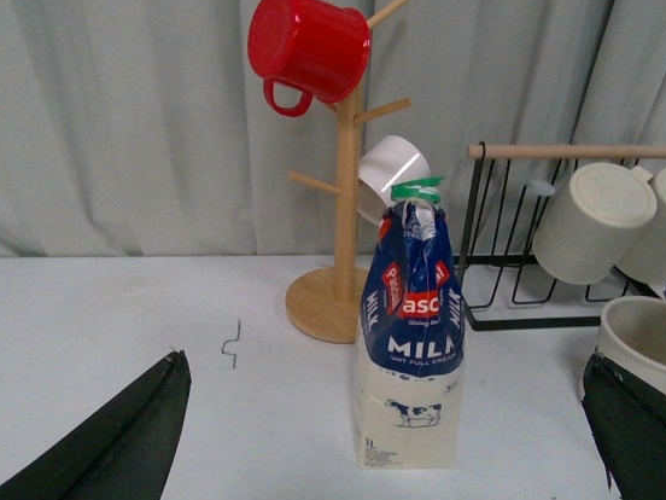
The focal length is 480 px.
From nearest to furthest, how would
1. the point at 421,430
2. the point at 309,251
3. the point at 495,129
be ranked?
the point at 421,430 < the point at 495,129 < the point at 309,251

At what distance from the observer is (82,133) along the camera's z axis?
51.0cm

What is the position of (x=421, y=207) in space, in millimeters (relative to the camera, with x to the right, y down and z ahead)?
(51, -25, 278)

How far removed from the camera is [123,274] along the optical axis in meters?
0.58

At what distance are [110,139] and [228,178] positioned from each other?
12.8 cm

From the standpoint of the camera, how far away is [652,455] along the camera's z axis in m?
0.08

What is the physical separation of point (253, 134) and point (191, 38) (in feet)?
0.35

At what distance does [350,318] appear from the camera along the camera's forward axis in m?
0.50

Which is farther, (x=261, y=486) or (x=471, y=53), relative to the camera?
(x=471, y=53)

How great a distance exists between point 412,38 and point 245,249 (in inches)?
12.42

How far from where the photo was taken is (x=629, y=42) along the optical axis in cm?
47.9

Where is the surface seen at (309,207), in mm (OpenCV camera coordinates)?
(-28, -51, 572)

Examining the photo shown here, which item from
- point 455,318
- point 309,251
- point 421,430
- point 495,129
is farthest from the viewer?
point 309,251

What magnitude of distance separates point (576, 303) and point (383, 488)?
0.33m

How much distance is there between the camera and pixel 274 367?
0.45 meters

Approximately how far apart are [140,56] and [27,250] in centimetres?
31.5

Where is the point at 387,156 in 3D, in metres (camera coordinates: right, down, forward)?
(0.054, -0.091, 0.473)

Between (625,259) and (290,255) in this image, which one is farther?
(290,255)

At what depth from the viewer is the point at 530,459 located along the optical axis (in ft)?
1.21

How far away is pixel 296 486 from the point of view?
1.144 ft

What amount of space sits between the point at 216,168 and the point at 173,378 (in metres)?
0.47

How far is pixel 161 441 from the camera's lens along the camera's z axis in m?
0.09

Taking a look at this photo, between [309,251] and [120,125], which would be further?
[309,251]
